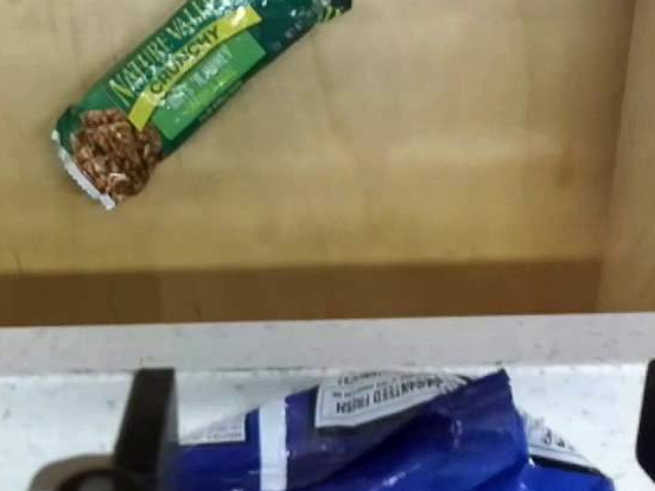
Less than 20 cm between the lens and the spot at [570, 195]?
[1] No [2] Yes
1
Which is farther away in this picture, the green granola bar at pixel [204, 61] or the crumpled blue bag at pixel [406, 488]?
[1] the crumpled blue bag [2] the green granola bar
2
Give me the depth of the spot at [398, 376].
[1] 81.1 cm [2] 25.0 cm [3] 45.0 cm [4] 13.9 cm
2
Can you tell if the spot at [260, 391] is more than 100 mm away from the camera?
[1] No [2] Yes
2
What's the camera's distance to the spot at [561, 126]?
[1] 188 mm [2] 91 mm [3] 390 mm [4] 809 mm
3
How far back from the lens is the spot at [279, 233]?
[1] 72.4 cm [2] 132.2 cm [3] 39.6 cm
3
